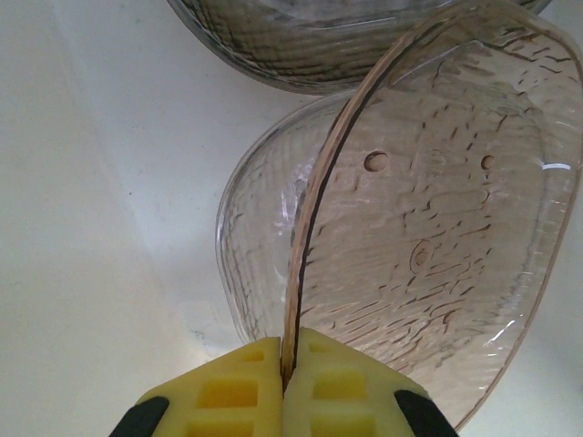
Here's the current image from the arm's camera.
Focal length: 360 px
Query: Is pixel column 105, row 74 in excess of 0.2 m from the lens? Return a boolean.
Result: false
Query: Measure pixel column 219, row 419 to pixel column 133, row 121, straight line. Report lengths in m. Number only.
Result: 0.129
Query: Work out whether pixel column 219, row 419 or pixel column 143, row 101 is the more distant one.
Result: pixel column 143, row 101
